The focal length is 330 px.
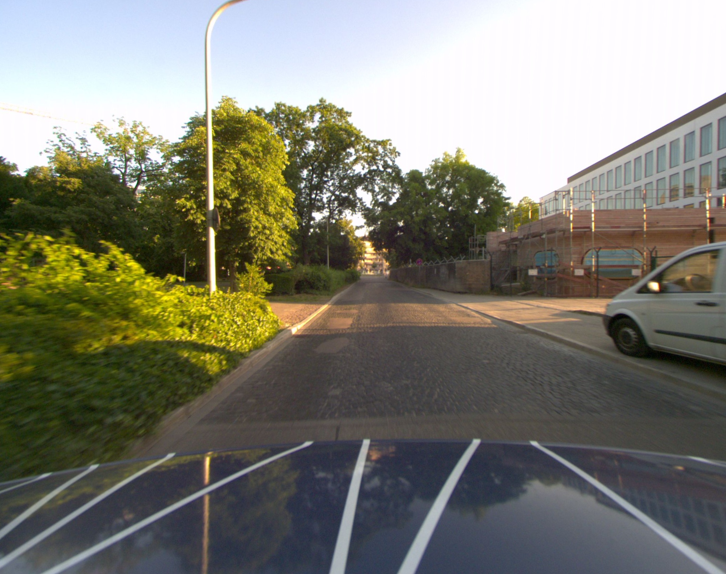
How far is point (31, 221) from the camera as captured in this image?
87.3 feet

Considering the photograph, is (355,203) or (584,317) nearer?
(584,317)

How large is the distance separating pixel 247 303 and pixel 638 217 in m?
20.3

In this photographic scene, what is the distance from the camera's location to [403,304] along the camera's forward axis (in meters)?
16.1

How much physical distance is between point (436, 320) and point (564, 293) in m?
10.9

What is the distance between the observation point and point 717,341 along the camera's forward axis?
4048 millimetres

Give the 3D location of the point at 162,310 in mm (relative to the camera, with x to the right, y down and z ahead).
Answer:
(-3287, 386, 5418)

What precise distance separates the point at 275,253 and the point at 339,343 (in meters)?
12.8

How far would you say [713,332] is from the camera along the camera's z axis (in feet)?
13.5

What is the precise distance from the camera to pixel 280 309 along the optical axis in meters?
14.9

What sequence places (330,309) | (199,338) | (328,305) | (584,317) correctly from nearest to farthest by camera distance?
1. (199,338)
2. (584,317)
3. (330,309)
4. (328,305)

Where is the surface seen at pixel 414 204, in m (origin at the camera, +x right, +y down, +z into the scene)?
(6.80, -10.97, 42.39)

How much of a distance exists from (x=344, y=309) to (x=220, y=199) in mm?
9733

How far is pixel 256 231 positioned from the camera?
18070mm

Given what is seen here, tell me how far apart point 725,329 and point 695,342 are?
404 millimetres

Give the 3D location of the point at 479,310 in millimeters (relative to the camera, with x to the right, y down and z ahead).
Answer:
(4980, 971, 13763)

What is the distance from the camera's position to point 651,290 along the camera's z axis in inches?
195

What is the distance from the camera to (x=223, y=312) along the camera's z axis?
7.03 metres

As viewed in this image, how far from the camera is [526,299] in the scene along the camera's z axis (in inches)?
669

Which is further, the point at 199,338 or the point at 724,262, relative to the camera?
the point at 199,338

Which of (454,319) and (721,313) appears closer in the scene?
(721,313)

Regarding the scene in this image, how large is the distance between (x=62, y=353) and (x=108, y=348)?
0.58 metres

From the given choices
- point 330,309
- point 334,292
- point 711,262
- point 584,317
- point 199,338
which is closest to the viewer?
point 711,262
